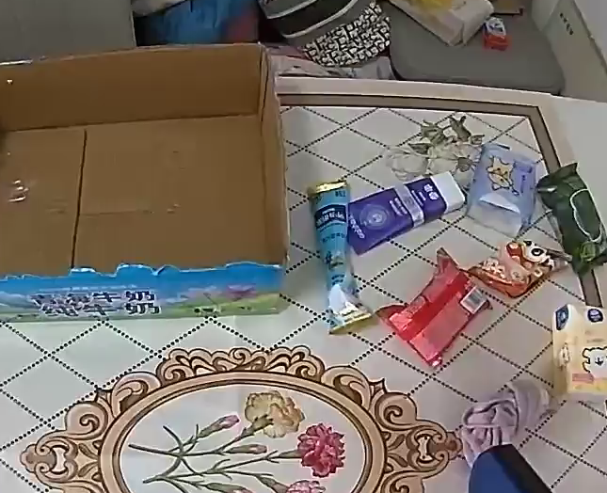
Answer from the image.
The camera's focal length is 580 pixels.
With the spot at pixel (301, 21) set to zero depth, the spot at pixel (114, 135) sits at -524 mm.
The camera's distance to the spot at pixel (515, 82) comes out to 1160 mm.
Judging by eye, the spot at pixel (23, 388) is 488 mm from the camera.
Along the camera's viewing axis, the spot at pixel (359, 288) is 577 mm out.
